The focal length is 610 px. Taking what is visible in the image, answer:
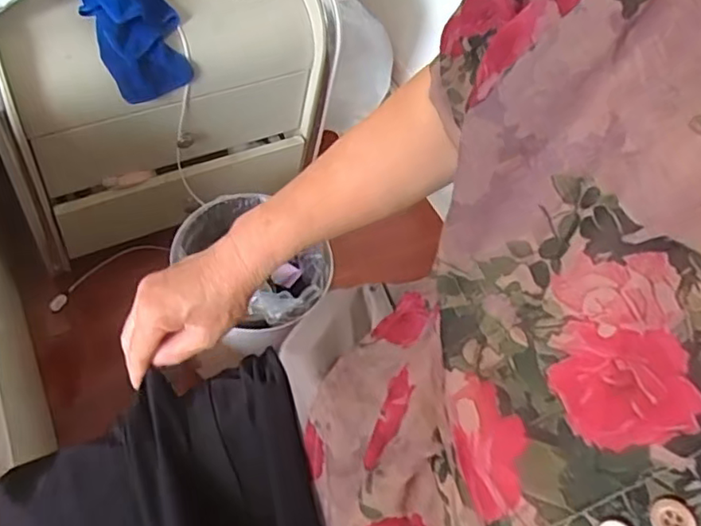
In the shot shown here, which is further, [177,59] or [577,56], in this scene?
[177,59]

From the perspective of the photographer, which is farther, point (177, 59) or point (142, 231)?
point (142, 231)

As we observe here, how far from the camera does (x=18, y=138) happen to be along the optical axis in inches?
28.06

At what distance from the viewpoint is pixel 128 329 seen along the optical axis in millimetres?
458

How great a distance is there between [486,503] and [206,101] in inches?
27.53

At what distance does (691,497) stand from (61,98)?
0.734 m

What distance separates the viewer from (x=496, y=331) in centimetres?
26.4

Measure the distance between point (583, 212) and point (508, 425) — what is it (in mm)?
86

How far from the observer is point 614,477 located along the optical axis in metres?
0.234

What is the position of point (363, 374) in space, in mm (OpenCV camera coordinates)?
(5, 69, 414)

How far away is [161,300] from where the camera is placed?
0.436 meters

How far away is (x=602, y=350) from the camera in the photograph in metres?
0.229

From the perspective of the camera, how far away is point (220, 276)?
44.0 centimetres

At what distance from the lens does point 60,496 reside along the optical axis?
1.341 feet

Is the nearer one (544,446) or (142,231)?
(544,446)

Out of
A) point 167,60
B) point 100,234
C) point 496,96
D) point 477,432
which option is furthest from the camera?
point 100,234

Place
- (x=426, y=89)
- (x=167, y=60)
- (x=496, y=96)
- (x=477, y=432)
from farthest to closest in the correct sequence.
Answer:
1. (x=167, y=60)
2. (x=426, y=89)
3. (x=477, y=432)
4. (x=496, y=96)

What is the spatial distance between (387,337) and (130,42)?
20.05 inches

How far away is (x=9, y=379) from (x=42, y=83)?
47.2cm

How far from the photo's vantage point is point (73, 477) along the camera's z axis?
16.42 inches

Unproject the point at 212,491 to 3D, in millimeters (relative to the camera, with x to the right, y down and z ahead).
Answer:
(-95, 149, 424)

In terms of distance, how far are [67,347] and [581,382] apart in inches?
42.05

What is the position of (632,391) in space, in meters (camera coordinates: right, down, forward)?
(0.092, 0.040, 0.228)
